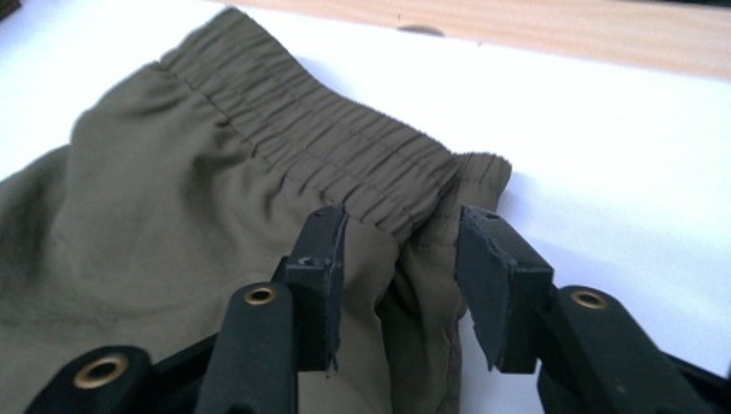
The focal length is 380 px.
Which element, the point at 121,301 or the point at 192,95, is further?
the point at 192,95

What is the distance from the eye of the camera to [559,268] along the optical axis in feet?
0.475

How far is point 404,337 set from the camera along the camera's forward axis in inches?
4.60

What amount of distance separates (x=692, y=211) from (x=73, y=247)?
10.13 inches

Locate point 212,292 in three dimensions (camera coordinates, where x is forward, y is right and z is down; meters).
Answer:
(0.146, -0.059, 0.033)

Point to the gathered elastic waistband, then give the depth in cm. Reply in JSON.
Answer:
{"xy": [345, 163], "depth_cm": 16.0}

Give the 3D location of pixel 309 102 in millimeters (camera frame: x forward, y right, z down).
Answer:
(181, -27, -50)

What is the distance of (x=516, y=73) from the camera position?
20.1 centimetres

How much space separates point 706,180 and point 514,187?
0.075 m

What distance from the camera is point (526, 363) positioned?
0.230 feet

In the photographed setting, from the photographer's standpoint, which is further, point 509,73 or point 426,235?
point 509,73

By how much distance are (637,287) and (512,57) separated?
135 millimetres

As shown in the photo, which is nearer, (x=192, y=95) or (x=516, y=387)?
(x=516, y=387)

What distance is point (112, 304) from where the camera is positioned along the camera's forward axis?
0.150 meters

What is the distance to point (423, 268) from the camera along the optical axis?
0.130m

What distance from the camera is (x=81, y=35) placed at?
29.8 centimetres

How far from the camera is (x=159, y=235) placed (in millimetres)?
160

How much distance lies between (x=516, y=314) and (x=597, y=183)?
0.119 meters
